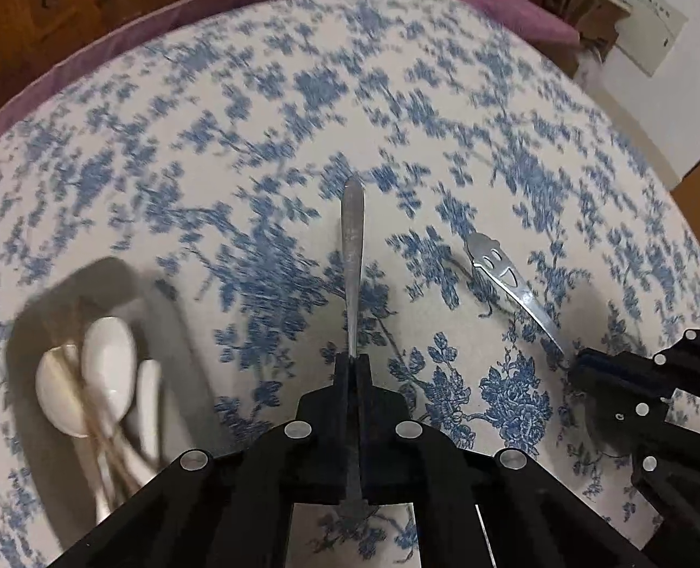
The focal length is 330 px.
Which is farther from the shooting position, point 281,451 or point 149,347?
point 149,347

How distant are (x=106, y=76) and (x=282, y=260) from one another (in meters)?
0.40

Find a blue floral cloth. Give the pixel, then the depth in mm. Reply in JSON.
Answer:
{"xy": [298, 92], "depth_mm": 268}

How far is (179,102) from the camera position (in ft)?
0.86

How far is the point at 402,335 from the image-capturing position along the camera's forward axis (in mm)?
192

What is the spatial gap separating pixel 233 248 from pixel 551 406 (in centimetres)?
23.3

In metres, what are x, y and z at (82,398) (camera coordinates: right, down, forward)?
(-0.148, 0.064, 0.132)

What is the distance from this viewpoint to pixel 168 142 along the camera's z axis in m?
0.24

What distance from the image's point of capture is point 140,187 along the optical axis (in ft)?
0.73

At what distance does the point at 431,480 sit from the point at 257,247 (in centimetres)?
17.9

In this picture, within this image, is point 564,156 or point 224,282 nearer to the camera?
point 224,282

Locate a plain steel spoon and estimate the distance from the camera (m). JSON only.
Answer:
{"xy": [351, 237], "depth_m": 0.147}

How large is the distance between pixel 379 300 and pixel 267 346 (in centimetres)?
7.2

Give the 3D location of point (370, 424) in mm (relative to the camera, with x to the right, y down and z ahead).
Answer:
(6, 38, 85)

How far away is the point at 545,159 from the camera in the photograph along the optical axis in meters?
0.26

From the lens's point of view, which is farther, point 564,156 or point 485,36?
point 485,36

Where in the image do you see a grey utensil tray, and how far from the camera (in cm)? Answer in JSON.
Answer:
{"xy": [173, 346], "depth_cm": 18.0}

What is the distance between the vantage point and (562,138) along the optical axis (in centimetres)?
27.4

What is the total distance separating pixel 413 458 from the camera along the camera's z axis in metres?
0.07

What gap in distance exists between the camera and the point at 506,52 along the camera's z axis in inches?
13.31
